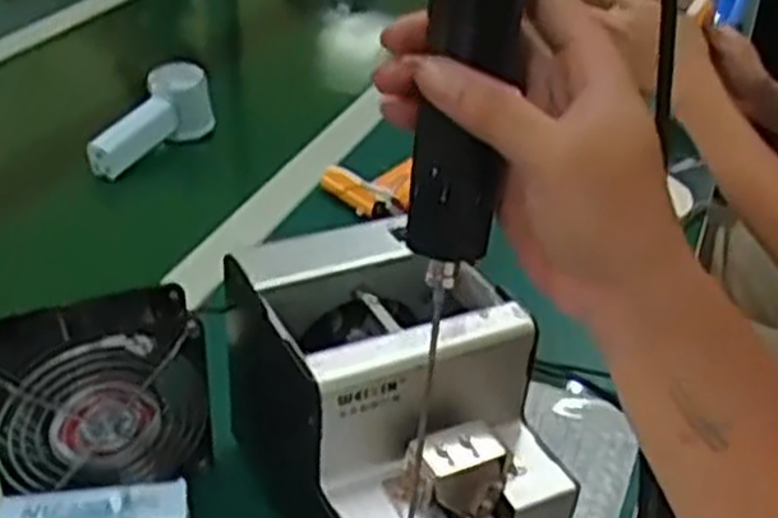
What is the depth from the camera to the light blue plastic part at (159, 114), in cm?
93.8
